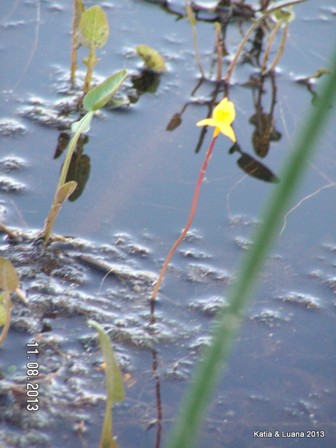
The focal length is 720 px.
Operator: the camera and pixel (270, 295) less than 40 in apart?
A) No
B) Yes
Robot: B) Yes
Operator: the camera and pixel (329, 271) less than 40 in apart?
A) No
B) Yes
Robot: B) Yes
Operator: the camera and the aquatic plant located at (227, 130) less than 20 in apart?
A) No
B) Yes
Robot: B) Yes
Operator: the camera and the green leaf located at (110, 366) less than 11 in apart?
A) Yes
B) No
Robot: B) No
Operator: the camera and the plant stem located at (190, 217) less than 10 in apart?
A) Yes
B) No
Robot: B) No
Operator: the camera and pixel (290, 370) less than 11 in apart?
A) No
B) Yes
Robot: A) No
